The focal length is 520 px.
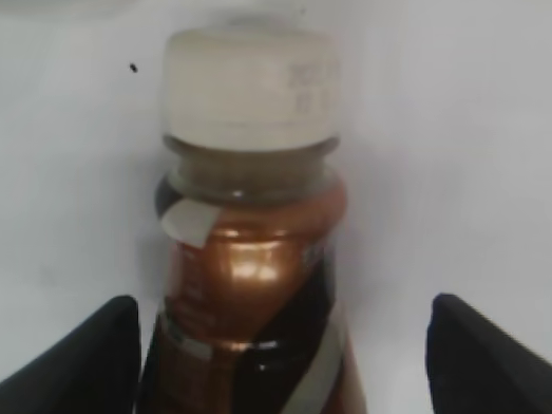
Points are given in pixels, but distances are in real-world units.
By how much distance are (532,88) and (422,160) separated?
0.095 feet

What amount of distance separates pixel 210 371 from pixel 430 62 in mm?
83

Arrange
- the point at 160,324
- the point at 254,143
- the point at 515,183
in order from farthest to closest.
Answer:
the point at 515,183
the point at 160,324
the point at 254,143

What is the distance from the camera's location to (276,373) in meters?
0.098

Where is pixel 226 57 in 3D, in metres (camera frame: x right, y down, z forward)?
(-0.008, -0.023, 0.081)

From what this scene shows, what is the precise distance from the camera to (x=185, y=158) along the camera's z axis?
9.4 centimetres

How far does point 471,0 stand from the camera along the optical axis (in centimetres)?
11.4

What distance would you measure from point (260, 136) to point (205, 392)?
0.050 m

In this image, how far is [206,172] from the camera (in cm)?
9.0

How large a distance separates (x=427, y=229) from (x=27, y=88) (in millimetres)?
107

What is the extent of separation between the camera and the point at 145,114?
12.8cm

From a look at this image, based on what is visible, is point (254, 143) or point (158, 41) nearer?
point (254, 143)

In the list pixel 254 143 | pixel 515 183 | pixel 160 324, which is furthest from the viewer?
pixel 515 183

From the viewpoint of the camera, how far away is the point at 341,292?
147 millimetres

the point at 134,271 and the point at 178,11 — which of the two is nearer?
the point at 178,11

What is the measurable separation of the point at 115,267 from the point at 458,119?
0.326 feet

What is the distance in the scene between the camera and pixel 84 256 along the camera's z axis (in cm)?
14.6

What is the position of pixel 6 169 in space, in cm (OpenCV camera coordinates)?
(-7.0, -1.0, 13.6)

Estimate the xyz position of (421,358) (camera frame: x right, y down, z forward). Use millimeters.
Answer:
(43, 45, 156)

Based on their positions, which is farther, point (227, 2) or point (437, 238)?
point (437, 238)

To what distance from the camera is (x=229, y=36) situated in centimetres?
8.4

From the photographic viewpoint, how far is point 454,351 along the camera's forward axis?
10.4cm
